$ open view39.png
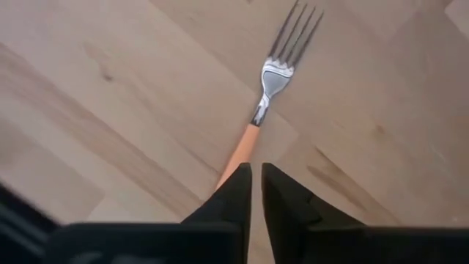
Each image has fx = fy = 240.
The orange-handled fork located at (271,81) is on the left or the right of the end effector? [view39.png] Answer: right
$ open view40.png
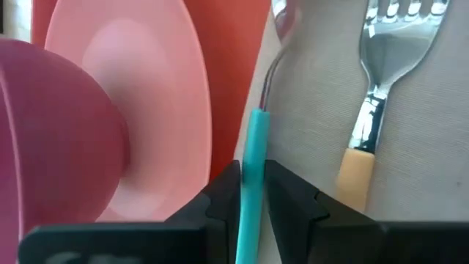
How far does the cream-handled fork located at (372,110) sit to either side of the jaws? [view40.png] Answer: right: 4.1cm
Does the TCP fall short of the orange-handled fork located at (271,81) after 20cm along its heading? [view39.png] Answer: no
